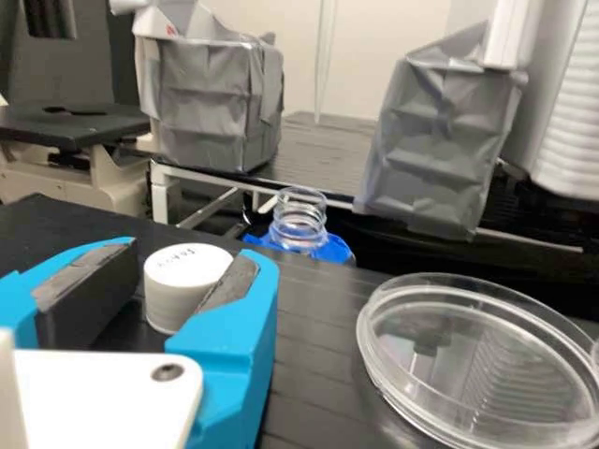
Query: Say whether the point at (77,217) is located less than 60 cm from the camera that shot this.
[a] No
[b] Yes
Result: [b] Yes
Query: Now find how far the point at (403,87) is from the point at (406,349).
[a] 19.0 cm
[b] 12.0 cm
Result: [a] 19.0 cm
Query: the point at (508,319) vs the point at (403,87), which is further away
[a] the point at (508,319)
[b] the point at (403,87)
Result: [b] the point at (403,87)
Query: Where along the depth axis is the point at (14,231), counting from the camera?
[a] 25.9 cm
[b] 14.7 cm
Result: [a] 25.9 cm
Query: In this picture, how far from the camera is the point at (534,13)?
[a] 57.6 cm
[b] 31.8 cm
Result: [b] 31.8 cm
